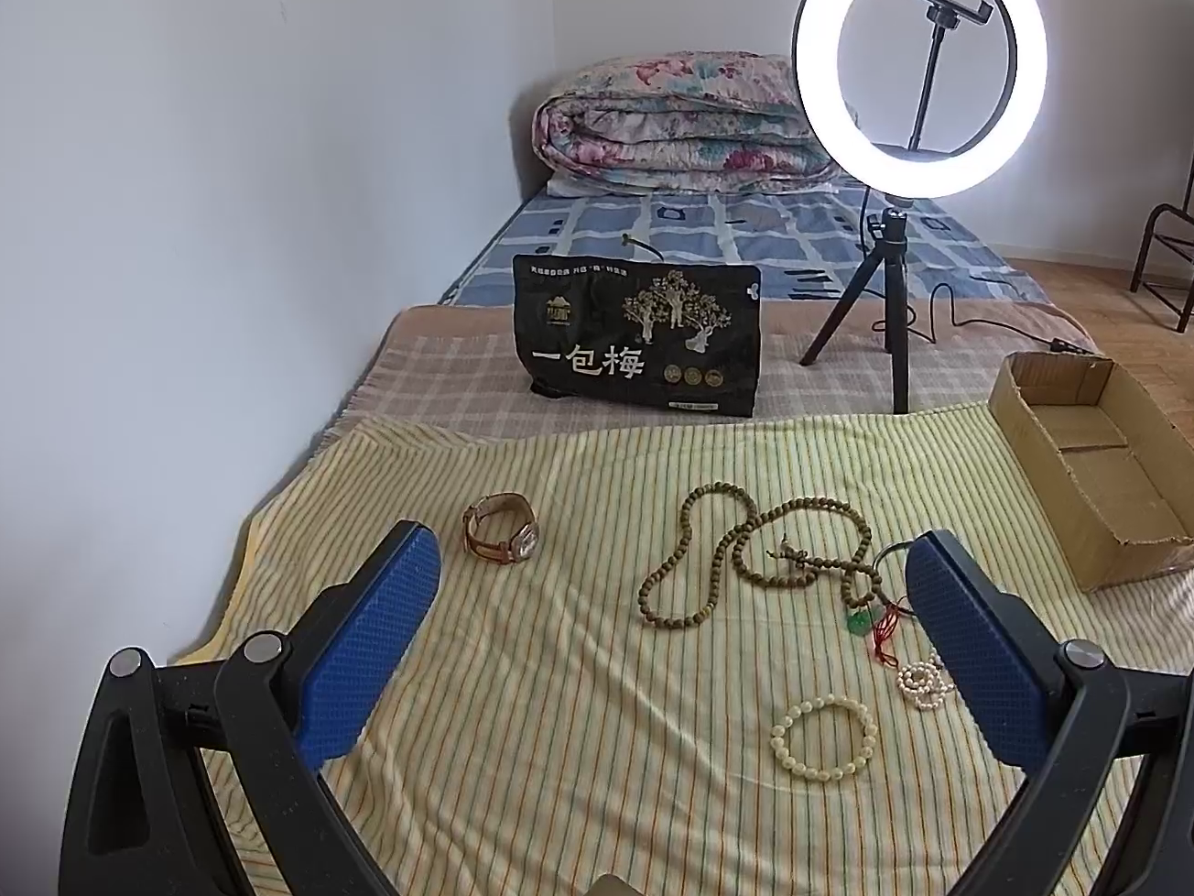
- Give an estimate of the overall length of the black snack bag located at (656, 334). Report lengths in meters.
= 0.235
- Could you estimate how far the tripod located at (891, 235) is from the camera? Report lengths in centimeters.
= 49.3
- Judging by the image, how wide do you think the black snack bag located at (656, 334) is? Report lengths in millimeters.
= 134
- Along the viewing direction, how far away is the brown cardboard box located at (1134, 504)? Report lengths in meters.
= 0.377
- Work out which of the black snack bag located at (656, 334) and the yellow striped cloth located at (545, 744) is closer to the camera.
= yellow striped cloth
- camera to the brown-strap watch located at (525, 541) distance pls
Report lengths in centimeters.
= 38.6
